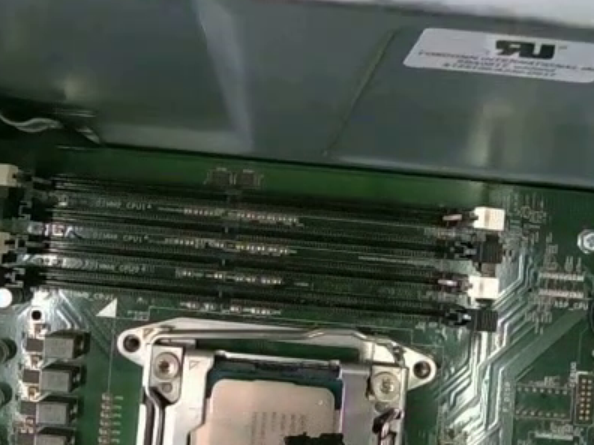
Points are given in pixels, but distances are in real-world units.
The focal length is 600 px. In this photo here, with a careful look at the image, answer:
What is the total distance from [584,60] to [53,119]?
5.51 inches

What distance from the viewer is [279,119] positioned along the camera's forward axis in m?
0.139

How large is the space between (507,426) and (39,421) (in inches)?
5.87

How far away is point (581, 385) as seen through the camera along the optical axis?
196 millimetres

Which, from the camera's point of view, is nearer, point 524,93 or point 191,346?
point 524,93

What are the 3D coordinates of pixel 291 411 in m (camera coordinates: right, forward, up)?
(-0.002, 0.183, -0.058)

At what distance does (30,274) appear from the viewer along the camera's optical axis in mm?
186

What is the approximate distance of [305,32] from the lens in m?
0.086

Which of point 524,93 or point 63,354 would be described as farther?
point 63,354

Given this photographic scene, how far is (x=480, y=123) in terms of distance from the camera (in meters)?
0.127

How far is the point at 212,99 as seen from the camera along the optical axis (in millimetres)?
130

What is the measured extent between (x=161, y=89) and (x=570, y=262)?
14.5 cm

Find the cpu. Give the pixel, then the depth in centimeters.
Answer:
[249,438], 18.2 centimeters

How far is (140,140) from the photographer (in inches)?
7.29

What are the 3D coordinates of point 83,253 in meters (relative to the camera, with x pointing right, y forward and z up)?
(-0.068, 0.188, -0.010)

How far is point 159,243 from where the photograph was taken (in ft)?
0.626

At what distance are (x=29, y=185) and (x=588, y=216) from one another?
18.1 centimetres
